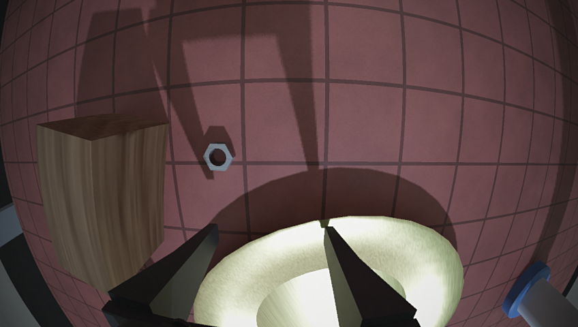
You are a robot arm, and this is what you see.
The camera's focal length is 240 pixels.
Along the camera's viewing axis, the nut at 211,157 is 138 mm out.
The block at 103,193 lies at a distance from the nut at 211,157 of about 69 mm.
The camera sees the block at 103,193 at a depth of 83 mm.
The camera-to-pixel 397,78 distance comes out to 129 mm.
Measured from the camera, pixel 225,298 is 155 mm away.
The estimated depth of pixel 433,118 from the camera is 134 mm.
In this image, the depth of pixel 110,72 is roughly 129 mm.
